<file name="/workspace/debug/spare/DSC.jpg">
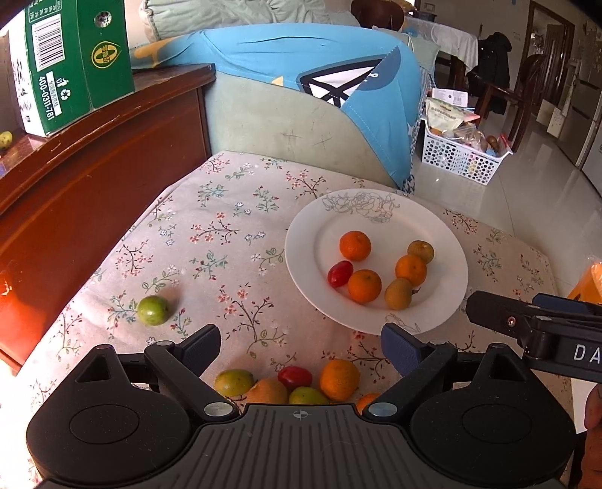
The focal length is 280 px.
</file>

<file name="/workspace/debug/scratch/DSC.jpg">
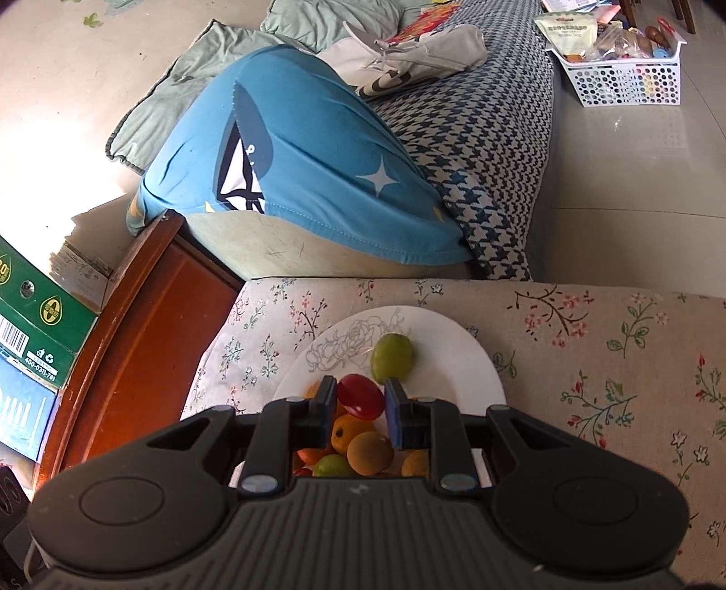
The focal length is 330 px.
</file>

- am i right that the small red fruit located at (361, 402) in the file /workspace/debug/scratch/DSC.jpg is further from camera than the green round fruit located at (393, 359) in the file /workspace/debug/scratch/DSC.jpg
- No.
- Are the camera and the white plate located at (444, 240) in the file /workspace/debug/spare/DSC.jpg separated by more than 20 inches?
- No.
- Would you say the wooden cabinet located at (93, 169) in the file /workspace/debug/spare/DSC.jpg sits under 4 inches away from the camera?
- No.
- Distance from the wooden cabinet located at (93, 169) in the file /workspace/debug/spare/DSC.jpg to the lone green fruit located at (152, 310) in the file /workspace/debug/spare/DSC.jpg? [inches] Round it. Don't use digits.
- Seven inches.
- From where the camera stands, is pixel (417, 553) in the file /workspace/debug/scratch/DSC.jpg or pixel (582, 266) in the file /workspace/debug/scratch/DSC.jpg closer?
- Pixel (417, 553) in the file /workspace/debug/scratch/DSC.jpg.
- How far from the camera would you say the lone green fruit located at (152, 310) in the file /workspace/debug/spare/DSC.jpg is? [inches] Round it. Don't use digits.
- Nine inches.
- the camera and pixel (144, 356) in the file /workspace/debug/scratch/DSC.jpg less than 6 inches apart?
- No.
